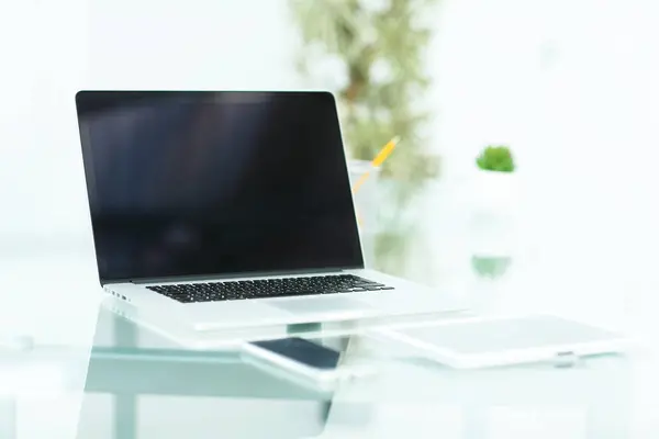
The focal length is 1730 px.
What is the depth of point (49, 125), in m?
2.63
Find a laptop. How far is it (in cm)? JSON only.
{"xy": [231, 210], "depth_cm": 196.8}
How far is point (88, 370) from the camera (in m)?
1.65
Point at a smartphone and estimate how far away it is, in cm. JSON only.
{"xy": [305, 360], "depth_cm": 161.7}
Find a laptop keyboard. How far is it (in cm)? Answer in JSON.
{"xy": [266, 288], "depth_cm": 188.2}
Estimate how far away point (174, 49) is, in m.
2.68
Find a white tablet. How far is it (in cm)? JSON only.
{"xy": [506, 341], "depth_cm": 168.4}
